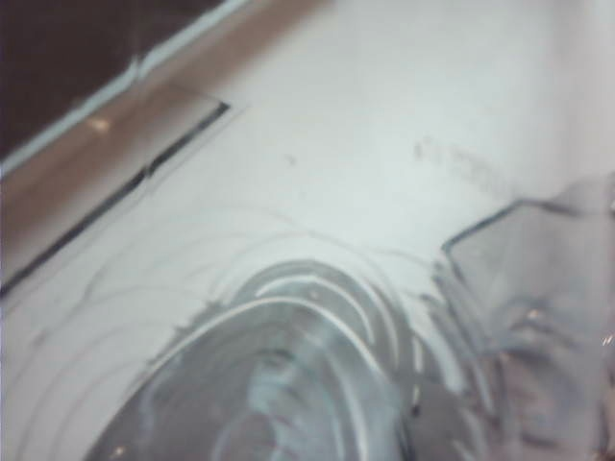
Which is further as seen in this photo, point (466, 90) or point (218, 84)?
point (218, 84)

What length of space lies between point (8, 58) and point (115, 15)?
103mm

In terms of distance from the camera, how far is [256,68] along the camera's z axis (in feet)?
1.391

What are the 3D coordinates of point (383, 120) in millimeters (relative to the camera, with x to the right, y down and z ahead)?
(52, -86, 335)

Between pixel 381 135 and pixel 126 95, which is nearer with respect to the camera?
pixel 381 135

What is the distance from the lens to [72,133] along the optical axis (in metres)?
0.417

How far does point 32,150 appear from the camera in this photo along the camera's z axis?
0.406 meters

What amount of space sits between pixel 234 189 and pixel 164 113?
0.457 ft

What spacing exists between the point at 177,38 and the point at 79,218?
0.782 ft

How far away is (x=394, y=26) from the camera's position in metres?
0.419

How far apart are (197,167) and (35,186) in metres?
0.149

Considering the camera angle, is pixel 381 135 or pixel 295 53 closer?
pixel 381 135

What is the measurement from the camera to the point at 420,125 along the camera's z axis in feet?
1.058

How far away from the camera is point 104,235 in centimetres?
32.1

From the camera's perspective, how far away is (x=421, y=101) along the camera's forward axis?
0.340m

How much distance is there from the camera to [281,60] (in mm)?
424

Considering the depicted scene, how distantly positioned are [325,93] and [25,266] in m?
0.267

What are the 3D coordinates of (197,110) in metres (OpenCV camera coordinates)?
(-0.108, -0.110, 0.399)

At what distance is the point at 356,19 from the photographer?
0.443m

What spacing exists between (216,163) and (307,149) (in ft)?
0.243

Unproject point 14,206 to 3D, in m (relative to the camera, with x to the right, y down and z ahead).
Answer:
(-0.250, -0.021, 0.364)
